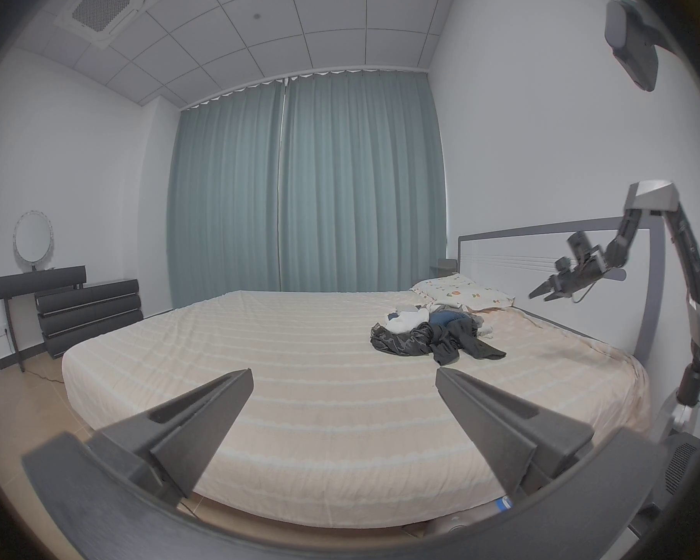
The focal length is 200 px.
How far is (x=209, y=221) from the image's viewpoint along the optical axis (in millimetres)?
1935

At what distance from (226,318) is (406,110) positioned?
251.3cm

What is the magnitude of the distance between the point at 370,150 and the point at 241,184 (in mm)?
1416

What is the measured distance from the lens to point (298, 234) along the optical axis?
1929 mm

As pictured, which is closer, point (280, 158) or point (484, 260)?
point (484, 260)

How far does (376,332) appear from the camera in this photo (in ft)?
2.283

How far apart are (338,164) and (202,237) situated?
1.741 meters

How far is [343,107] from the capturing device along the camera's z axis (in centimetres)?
172.4

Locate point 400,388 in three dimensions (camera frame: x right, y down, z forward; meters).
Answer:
(0.124, 0.266, 0.448)

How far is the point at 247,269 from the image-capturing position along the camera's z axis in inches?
78.55

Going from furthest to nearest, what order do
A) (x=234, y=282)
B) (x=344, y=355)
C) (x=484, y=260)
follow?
1. (x=234, y=282)
2. (x=484, y=260)
3. (x=344, y=355)

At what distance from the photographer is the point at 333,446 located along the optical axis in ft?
0.944

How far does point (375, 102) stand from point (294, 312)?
7.450 feet

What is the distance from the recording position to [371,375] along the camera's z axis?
511 mm

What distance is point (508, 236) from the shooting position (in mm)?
955

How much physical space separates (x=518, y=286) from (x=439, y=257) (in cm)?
109.5

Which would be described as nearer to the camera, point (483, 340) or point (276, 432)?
point (276, 432)

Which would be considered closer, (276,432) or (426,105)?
(276,432)

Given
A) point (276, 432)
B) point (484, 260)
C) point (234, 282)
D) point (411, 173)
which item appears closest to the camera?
point (276, 432)

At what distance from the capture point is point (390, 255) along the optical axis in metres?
1.935

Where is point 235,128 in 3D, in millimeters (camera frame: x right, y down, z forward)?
(-1334, -1776, 1771)

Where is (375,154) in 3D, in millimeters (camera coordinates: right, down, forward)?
(264, -1259, 1797)

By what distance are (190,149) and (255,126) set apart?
978mm
